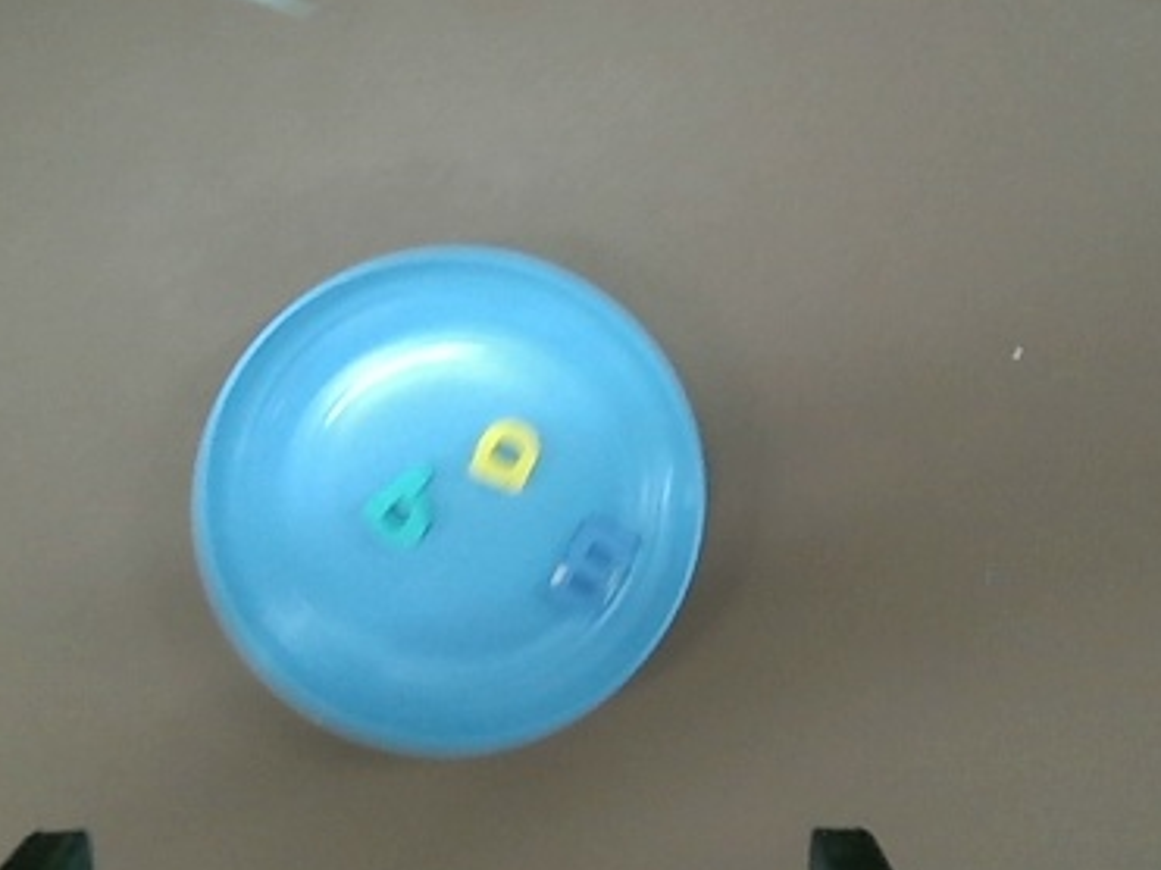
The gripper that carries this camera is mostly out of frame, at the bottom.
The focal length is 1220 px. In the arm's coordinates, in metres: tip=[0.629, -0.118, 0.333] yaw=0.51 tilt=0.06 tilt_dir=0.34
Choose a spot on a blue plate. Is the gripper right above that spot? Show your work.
Blue plate: at (449, 496)
Spot straight below the gripper: (462, 474)
Gap right in the picture ≈ -0.006 m
Gap up in the picture ≈ -0.008 m
Picture right, in the arm's axes = (cos(yaw), sin(yaw)) = (cos(0.51), sin(0.51)) = (0.873, 0.488)
Picture up, in the arm's axes = (-sin(yaw), cos(yaw)) = (-0.488, 0.873)
Move = gap right × picture right + gap up × picture up = -0.006 × (0.873, 0.488) + (-0.008) × (-0.488, 0.873) = (-0.001, -0.010) m
New position = tip + move = (0.629, -0.118) + (-0.001, -0.010) = (0.628, -0.128) m
Distance to move = √((-0.001)² + (-0.010)²) = 0.010 m
Lined up (within 0.02 m)? 0.010 < 0.02, so yes
